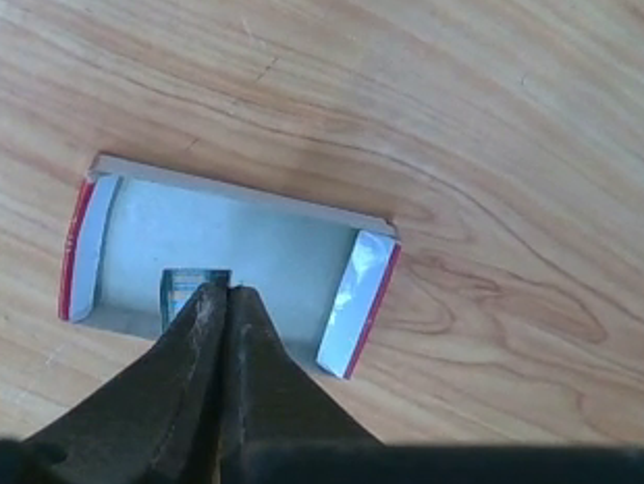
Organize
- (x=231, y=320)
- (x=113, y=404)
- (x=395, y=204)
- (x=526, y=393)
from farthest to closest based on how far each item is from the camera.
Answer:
(x=526, y=393) → (x=395, y=204) → (x=231, y=320) → (x=113, y=404)

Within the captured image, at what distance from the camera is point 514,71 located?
17.0 cm

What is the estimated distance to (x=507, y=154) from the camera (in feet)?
0.585

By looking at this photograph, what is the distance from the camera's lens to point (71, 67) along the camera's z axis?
0.161 m

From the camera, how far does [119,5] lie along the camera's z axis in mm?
157

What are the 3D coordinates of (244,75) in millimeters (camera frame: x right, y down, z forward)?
(-16, -34, 165)

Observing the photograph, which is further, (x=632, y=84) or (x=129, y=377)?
(x=632, y=84)

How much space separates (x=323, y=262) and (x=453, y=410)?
5.6 cm

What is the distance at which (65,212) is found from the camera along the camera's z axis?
176 millimetres

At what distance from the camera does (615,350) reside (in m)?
0.204

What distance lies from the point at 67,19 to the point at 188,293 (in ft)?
0.217

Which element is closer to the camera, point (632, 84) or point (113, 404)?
point (113, 404)

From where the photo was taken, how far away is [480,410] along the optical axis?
209 mm

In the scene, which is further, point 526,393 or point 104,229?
point 526,393

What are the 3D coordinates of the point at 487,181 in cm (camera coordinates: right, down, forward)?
(3.6, -1.3, 18.1)

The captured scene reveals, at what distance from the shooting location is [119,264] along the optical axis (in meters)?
0.180

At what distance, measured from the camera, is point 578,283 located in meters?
0.194

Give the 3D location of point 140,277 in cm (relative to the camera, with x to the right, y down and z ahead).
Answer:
(-4.1, 0.8, 18.2)

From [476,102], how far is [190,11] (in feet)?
0.206

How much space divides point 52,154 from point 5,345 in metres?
0.052

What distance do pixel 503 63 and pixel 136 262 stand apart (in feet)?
0.296

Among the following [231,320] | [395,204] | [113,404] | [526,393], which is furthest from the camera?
[526,393]

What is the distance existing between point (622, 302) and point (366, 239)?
0.067 metres
